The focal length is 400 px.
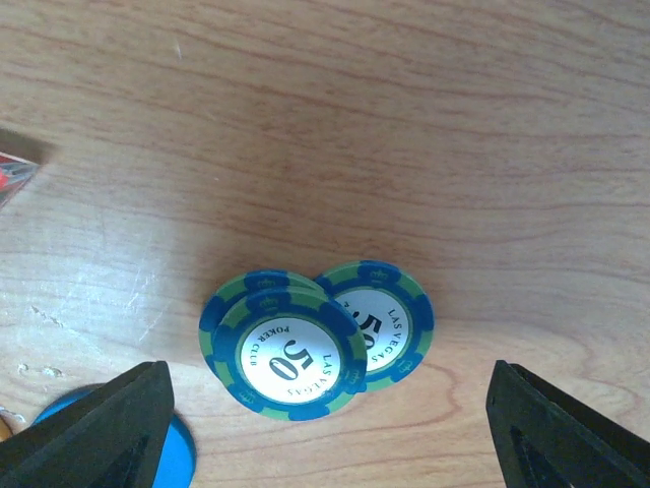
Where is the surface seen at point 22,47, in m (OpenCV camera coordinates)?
(-0.065, -0.042, 0.084)

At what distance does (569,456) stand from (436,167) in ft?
0.21

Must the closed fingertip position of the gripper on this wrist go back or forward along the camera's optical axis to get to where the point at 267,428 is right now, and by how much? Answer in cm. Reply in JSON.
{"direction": "forward", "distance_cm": 2.5}

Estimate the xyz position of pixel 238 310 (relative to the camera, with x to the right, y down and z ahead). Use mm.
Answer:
(-21, 16, 97)

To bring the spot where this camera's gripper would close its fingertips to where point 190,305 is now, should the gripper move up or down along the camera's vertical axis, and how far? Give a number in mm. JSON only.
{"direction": "up", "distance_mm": 17}

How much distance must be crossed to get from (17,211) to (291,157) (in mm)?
67

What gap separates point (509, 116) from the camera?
0.10 metres

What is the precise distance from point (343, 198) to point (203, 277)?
0.136ft

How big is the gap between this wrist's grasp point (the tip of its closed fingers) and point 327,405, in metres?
0.01

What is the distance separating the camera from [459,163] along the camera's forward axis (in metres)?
0.10

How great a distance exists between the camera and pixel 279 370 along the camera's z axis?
0.333 ft

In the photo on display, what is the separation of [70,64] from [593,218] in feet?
0.44

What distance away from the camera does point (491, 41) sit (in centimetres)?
9.1

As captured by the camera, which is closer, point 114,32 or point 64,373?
point 114,32

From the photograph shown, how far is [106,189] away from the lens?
0.311ft

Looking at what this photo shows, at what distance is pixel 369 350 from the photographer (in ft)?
0.36

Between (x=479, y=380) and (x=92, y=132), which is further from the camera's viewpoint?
(x=479, y=380)

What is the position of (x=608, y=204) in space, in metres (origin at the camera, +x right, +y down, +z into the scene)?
(0.076, -0.010, 0.105)

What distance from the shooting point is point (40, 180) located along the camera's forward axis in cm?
9.3

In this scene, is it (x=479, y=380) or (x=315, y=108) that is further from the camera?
(x=479, y=380)

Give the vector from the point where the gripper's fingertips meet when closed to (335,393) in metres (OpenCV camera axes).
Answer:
(0.002, 0.006, 0.009)

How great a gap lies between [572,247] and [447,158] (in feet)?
0.15

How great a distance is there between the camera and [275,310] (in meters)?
0.10

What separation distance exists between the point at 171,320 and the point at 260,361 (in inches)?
1.08

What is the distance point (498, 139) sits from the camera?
0.10m
